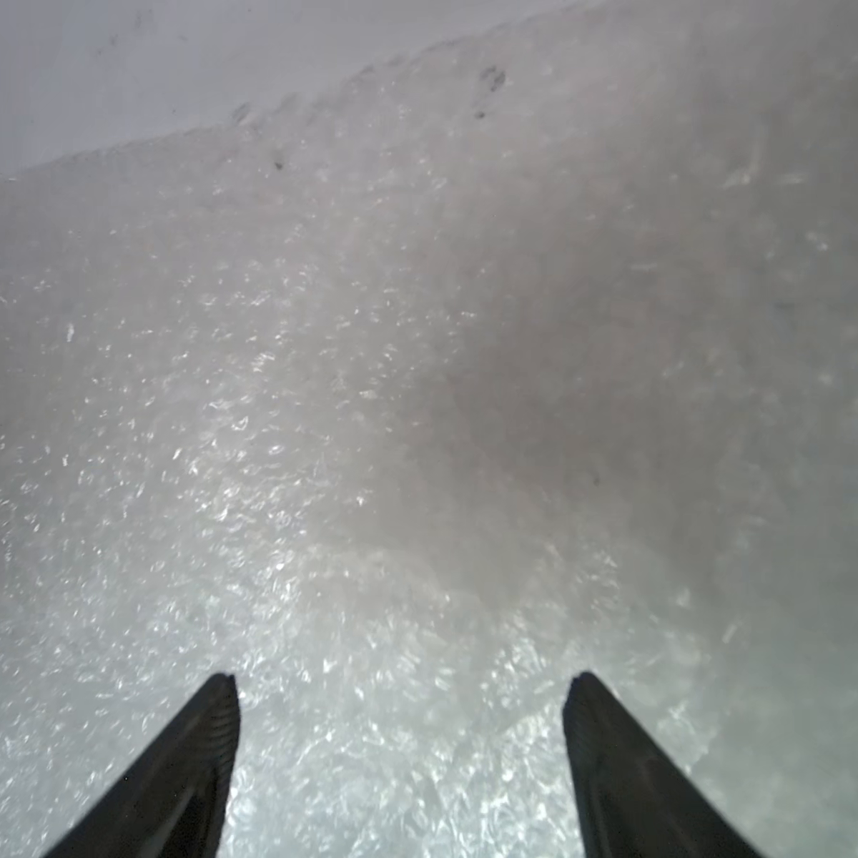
Q: how much left or right till im lined up with the bubble wrap at (x=460, y=382)
A: 1.6 cm right
Q: How far is the bubble wrap at (x=460, y=382) from where the picture was taken?
A: approx. 14.4 cm
Q: Camera frame question: should the TCP go up or down to point at the bubble wrap at (x=460, y=382)?
A: up
